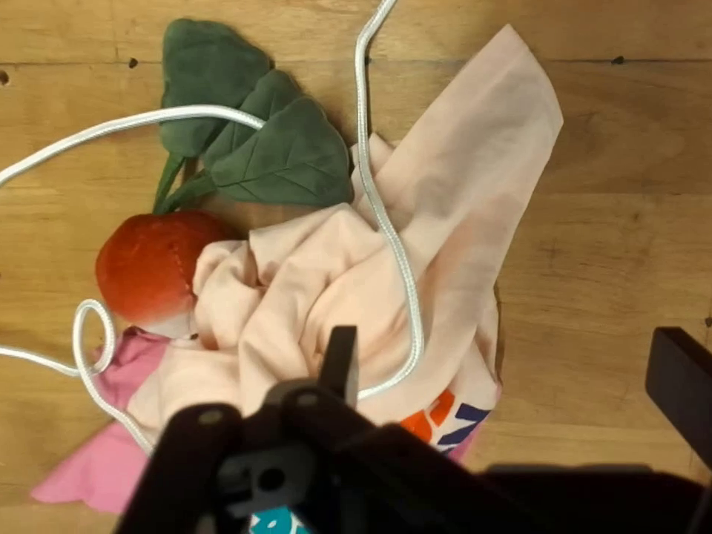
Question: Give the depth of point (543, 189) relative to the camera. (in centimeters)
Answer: Depth: 32 cm.

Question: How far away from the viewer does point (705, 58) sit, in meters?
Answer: Point (705, 58) sits about 0.29 m away.

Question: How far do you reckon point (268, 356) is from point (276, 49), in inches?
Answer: I get 7 in.

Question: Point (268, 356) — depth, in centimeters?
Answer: It's about 29 cm away.

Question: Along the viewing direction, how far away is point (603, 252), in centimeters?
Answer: The depth is 32 cm.

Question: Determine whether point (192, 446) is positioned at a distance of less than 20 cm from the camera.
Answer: Yes.

